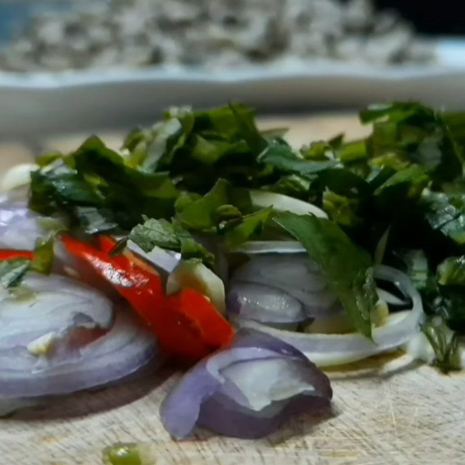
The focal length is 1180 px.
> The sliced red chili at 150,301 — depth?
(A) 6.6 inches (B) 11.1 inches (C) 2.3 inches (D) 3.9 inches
A
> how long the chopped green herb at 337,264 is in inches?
0.9 inches.
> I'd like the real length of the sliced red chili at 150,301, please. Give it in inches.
1.1 inches.
